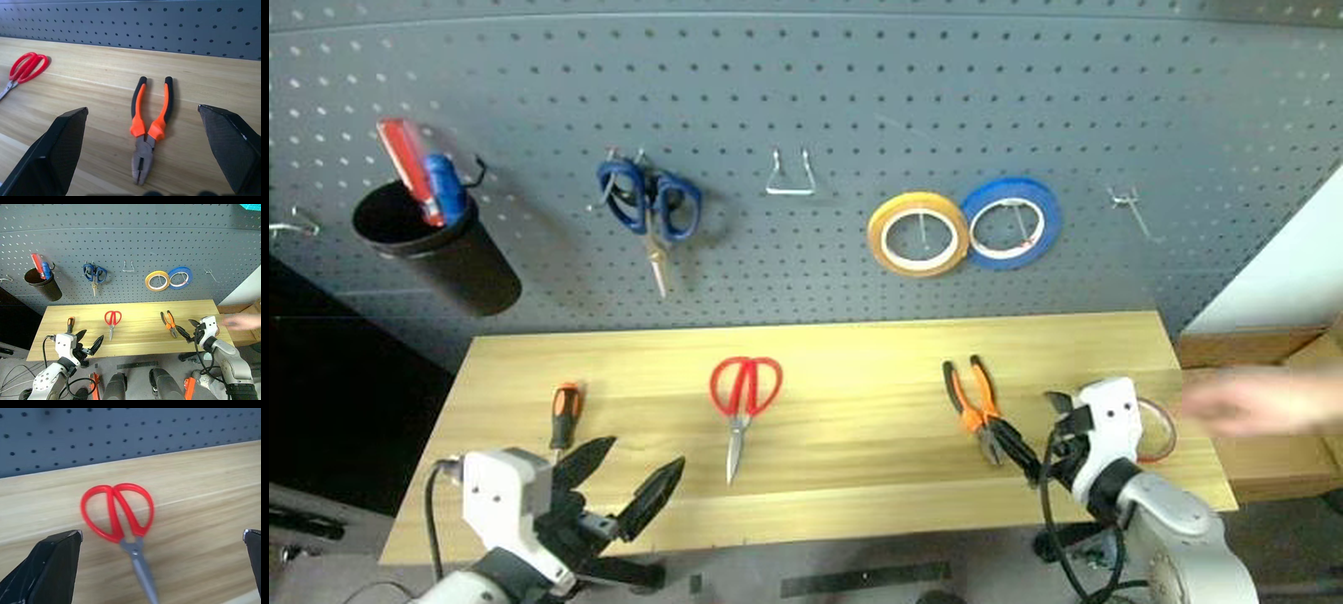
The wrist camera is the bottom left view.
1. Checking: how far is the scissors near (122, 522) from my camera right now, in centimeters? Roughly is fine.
29cm
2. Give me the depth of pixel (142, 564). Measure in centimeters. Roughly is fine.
25cm
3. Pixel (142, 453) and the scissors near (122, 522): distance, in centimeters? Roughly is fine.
14cm
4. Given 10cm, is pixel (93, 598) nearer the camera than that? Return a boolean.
false
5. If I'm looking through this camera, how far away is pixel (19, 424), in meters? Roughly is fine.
0.28m
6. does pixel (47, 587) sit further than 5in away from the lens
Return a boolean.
false
